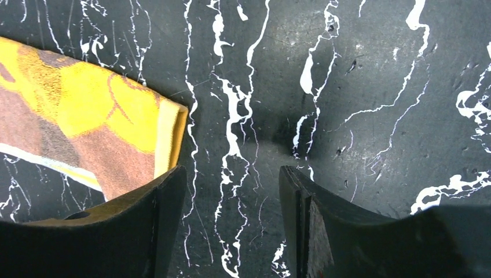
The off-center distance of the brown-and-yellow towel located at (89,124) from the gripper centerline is 5.4 inches left.
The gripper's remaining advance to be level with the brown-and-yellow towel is 3.2 inches.
